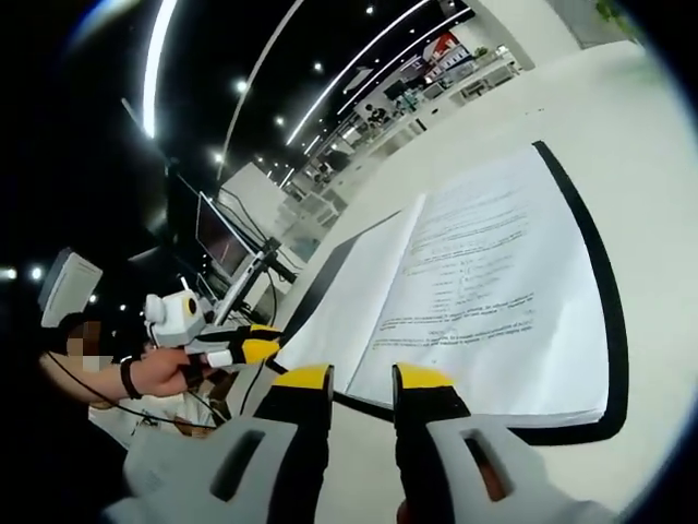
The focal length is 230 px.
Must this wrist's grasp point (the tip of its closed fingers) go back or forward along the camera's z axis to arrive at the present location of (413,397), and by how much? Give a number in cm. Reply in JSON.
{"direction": "back", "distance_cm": 4.6}

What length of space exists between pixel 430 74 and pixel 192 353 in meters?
5.275

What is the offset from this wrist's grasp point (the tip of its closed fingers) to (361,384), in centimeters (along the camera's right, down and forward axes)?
(-0.1, 3.3, 4.4)

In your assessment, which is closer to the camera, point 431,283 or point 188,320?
point 431,283

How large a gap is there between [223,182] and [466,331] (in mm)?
5307

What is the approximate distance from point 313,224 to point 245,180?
2.061 m

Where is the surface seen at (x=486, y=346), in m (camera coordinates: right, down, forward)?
(0.074, 0.045, 0.111)

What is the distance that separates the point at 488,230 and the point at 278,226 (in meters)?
4.425

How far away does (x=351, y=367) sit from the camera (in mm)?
196

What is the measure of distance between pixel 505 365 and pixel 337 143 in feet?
17.509

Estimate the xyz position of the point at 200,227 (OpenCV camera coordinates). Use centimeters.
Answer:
(-53.1, -13.4, 63.8)

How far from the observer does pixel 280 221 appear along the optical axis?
4.218m

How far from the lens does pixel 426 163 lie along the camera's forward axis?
49.4 centimetres

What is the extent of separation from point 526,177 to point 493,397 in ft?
0.696

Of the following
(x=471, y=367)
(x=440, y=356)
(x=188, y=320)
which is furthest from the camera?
(x=188, y=320)

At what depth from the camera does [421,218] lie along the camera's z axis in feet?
0.965

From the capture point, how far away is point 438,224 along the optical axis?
0.249m

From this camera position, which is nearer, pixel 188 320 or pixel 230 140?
pixel 188 320

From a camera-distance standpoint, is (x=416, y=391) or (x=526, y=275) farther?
(x=526, y=275)

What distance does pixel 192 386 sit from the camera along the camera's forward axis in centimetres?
24.0

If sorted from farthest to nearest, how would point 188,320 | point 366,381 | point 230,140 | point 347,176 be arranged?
1. point 230,140
2. point 347,176
3. point 188,320
4. point 366,381

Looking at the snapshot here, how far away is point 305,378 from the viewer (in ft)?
0.292

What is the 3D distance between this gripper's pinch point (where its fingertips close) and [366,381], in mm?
51

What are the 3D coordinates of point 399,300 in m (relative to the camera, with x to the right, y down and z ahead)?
(0.039, 0.031, 0.212)

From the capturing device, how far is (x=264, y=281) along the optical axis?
83.94 inches

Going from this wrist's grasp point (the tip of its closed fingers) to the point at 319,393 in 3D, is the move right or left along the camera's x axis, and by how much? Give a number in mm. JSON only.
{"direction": "left", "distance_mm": 19}

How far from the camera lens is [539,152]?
18.4 cm
